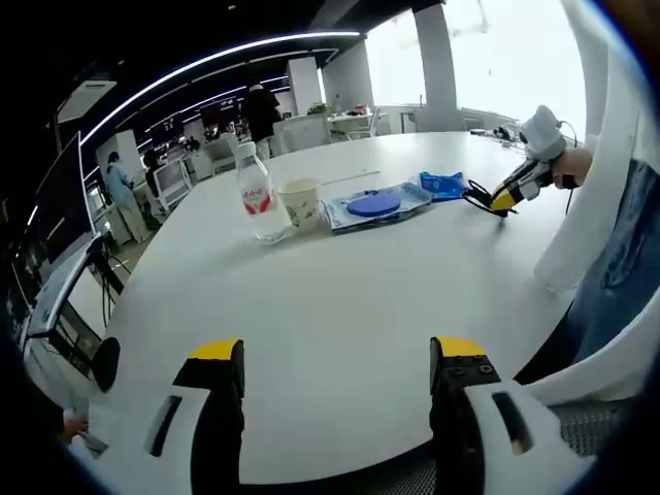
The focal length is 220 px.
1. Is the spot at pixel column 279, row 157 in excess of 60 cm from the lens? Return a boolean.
true
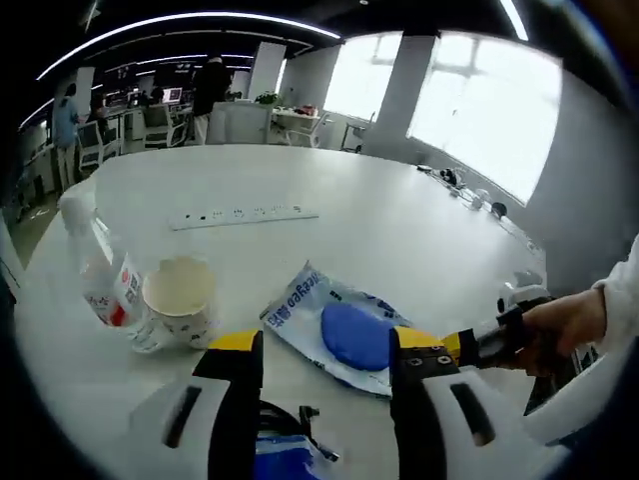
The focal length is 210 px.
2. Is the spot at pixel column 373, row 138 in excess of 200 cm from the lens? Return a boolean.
true
